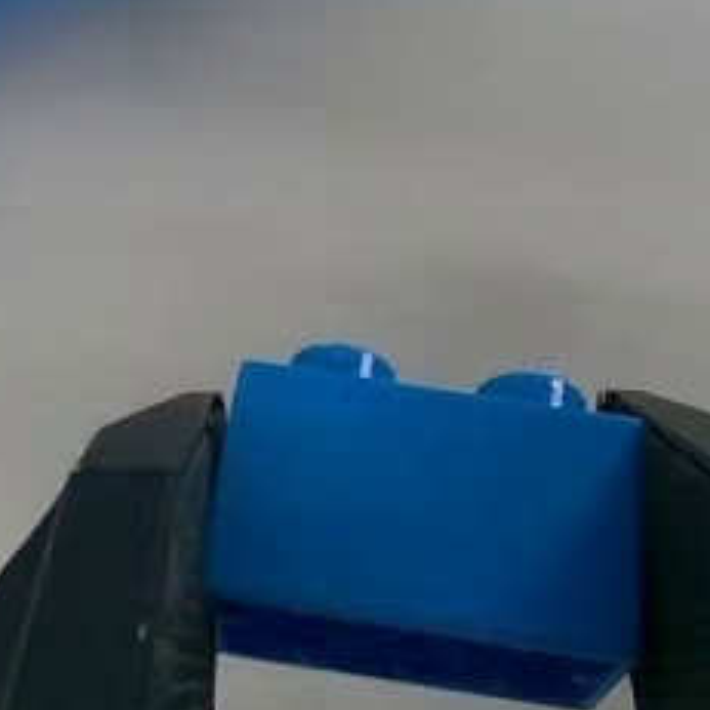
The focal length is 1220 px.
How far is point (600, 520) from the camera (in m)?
0.088
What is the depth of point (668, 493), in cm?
8.4
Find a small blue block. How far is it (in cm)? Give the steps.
Location: (425, 527)
Opposite edges: (217, 493), (640, 553)
Size in pixels = sqrt((640 - 217)^2 + (553 - 493)^2) = 427 px
Physical size ≈ 3.1 cm
Depth = focal length * physical size / size in pixels = 1220 * 3.1 / 427 = 8.9 cm
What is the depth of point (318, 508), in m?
0.088
